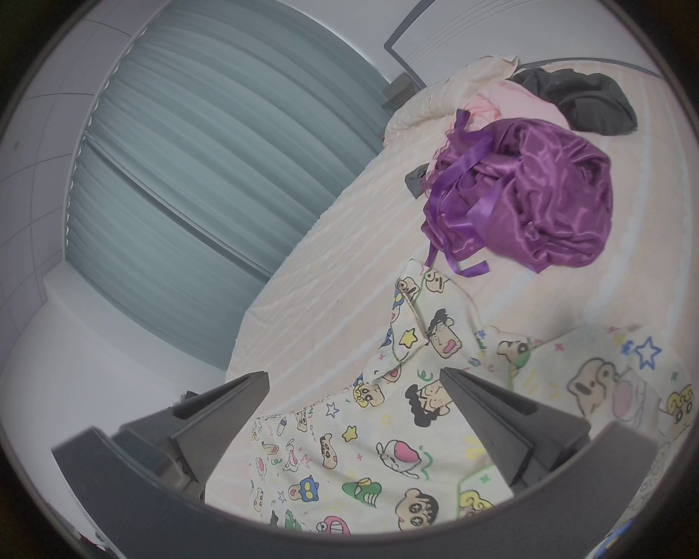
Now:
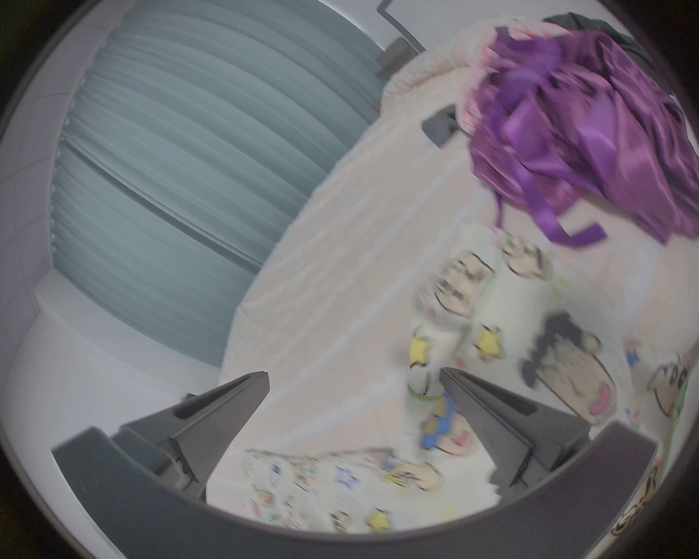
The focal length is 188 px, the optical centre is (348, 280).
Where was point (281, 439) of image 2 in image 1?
[289, 401]
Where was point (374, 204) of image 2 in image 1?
[367, 237]
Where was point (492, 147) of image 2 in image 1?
[434, 212]
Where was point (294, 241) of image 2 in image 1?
[304, 257]
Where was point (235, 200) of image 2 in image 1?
[250, 214]
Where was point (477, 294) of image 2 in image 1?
[409, 300]
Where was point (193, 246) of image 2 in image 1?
[208, 252]
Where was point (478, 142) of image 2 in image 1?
[427, 208]
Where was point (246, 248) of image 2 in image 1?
[257, 258]
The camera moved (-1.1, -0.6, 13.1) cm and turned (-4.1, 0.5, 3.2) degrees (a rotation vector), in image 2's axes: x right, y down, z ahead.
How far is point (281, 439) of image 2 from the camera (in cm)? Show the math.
Match in image 1: (289, 401)
Lens distortion: too large to triangulate
Depth by eye ≈ 21.4 cm
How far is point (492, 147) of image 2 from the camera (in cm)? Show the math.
Match in image 1: (434, 212)
Lens distortion: too large to triangulate
Depth by eye ≈ 11.5 cm
